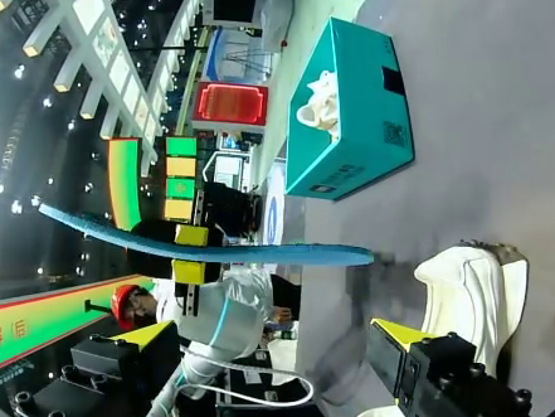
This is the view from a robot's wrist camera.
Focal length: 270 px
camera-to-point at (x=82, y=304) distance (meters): 5.42
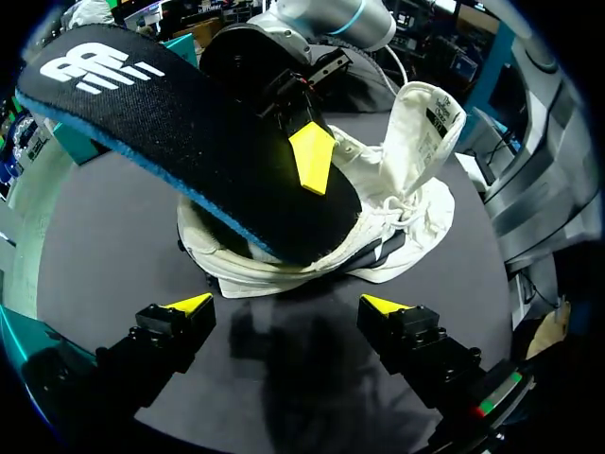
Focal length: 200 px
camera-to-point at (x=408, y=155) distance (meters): 0.13
